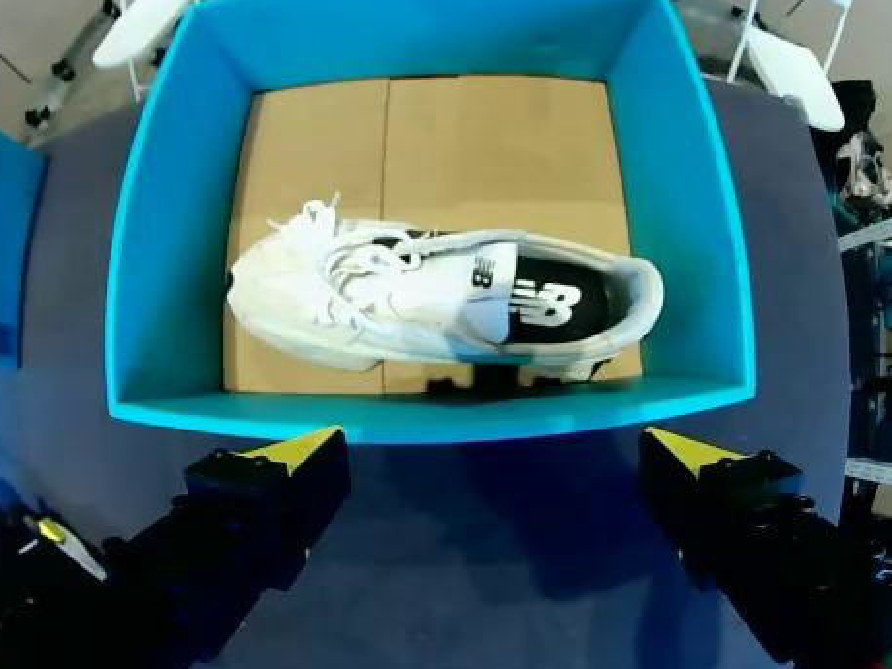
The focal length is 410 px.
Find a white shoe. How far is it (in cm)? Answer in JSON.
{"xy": [431, 305], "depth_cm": 21.5}
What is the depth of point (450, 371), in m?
0.308
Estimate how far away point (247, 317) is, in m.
0.241
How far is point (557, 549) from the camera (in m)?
0.294
